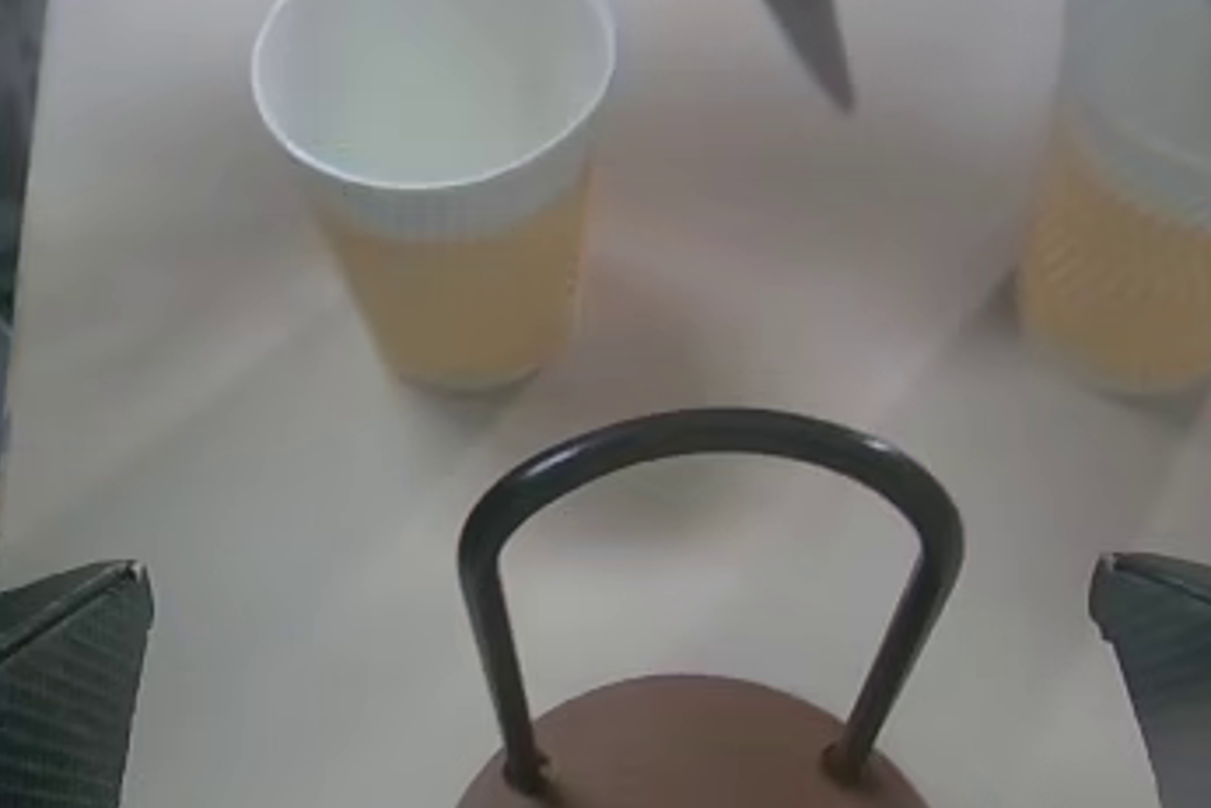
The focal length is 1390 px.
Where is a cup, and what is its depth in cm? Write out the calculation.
Pixel: (435, 64)
Opposite edges: (270, 127), (587, 180)
Size in the image = sqrt((587 - 270)^2 + (180 - 127)^2) = 321 px
True size: about 6.4 cm
Depth = focal length * true size / size in the image = 1390 * 6.4 / 321 = 27.7 cm
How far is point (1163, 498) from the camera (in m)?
0.312
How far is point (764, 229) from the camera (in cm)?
35.3
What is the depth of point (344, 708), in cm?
30.0
